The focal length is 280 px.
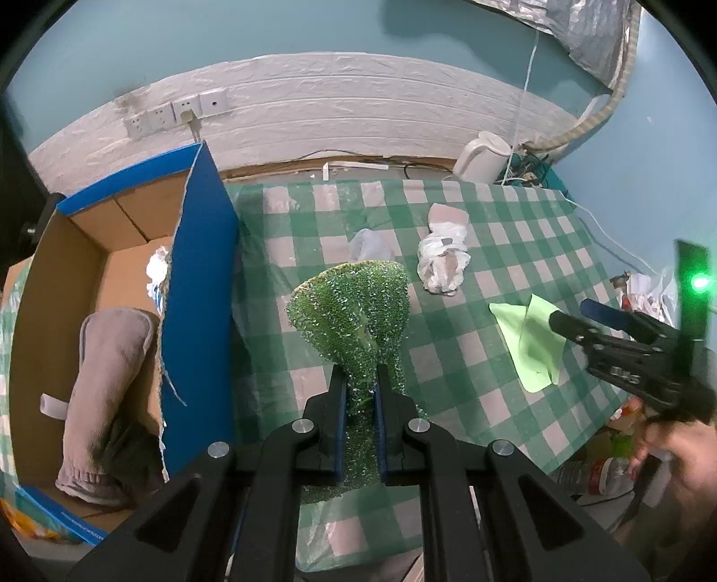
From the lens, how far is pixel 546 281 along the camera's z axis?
33.2cm

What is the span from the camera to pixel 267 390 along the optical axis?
20.8 cm

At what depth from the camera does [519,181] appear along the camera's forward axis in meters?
0.81

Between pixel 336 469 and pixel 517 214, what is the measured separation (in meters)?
0.44

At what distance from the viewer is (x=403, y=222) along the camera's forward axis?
1.045 ft

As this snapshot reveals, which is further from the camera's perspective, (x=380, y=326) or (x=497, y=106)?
(x=497, y=106)

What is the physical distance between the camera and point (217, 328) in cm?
18.6

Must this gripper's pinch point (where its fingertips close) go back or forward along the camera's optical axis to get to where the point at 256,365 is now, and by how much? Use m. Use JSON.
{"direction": "forward", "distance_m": 0.083}

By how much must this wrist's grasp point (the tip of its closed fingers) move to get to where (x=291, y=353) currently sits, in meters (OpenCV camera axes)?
(-0.055, 0.010, 0.099)

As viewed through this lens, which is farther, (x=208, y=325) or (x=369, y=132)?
(x=369, y=132)

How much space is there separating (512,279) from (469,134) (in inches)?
29.86

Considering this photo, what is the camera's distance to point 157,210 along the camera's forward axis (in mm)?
218

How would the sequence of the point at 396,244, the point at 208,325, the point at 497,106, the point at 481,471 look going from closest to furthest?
the point at 481,471
the point at 208,325
the point at 396,244
the point at 497,106

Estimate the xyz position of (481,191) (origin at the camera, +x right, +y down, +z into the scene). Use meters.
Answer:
(0.184, -0.163, 0.353)

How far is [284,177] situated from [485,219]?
68.1 cm

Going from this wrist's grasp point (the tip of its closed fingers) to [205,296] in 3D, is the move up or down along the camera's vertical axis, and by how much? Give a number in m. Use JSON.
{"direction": "up", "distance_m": 0.038}

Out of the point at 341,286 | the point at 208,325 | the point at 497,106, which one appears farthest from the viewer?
the point at 497,106

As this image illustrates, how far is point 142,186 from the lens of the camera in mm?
184

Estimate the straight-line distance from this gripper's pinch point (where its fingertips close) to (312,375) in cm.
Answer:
10.8

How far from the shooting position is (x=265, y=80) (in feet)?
1.70

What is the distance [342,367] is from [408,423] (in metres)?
0.04

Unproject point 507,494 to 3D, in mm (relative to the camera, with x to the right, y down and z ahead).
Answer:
(36, 47, 46)

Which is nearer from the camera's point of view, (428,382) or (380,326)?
(380,326)

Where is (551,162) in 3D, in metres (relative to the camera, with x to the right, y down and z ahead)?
(0.855, -0.610, 0.862)

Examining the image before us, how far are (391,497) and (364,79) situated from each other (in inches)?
34.08

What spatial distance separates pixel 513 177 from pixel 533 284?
739 millimetres

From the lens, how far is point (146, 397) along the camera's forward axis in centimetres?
19.1
